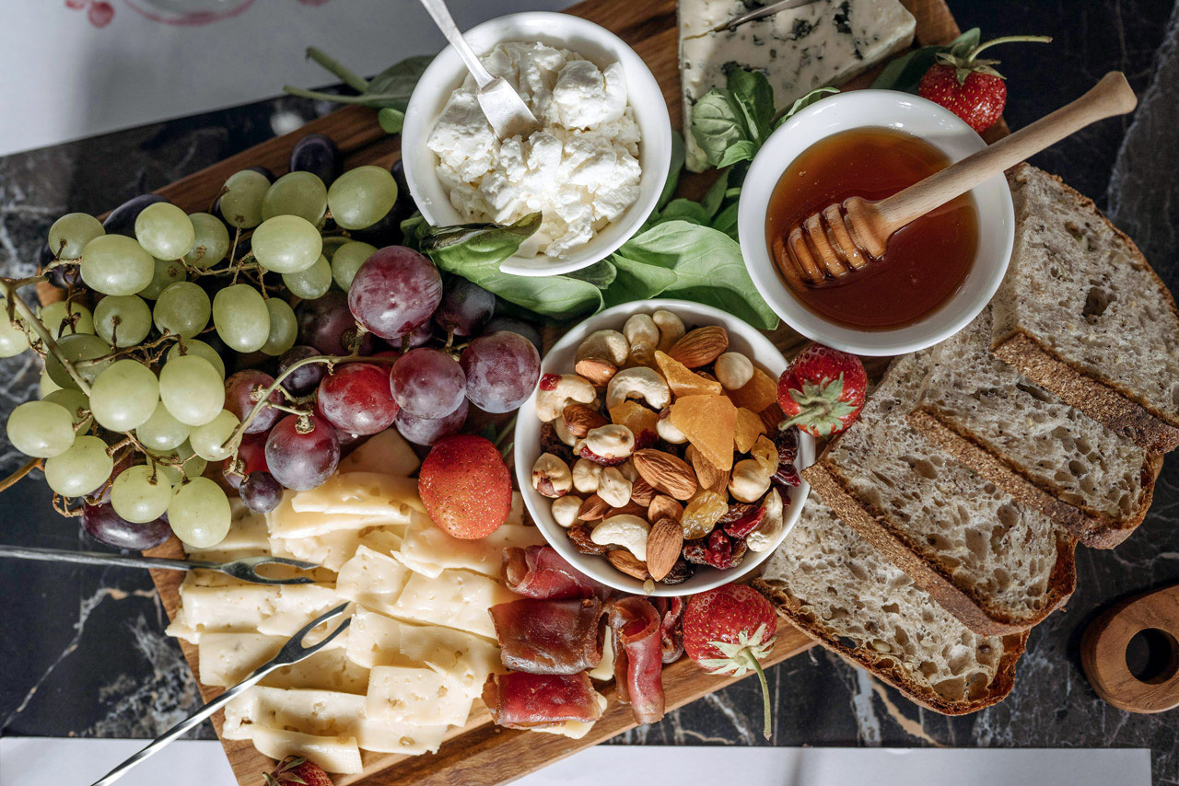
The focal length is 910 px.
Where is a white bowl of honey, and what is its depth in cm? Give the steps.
Pixel: (915, 255)
Endpoints: (786, 122), (967, 323)
Apparent size = sqrt((967 - 786)^2 + (323 - 122)^2) = 270 px
Physical size ≈ 10.0 cm
Depth = focal length * physical size / apparent size = 910 * 10.0 / 270 = 33.7 cm
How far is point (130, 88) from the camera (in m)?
0.435
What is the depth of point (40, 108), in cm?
43.7
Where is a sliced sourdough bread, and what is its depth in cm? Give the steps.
Pixel: (942, 515)
Endpoints: (850, 428), (1046, 614)
Apparent size = sqrt((1046 - 850)^2 + (614 - 428)^2) = 270 px
Physical size ≈ 10.8 cm
Depth = focal length * physical size / apparent size = 910 * 10.8 / 270 = 36.4 cm
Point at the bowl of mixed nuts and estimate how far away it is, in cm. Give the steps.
Pixel: (661, 448)
Endpoints: (617, 306), (706, 587)
Apparent size = sqrt((706 - 617)^2 + (587 - 306)^2) = 295 px
Physical size ≈ 11.0 cm
Depth = focal length * physical size / apparent size = 910 * 11.0 / 295 = 33.9 cm
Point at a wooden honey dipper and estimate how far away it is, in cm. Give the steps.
Pixel: (880, 219)
Endpoints: (781, 269), (1127, 88)
Apparent size = sqrt((1127 - 781)^2 + (269 - 88)^2) = 390 px
Physical size ≈ 13.8 cm
Depth = focal length * physical size / apparent size = 910 * 13.8 / 390 = 32.2 cm
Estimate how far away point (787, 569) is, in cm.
38.0
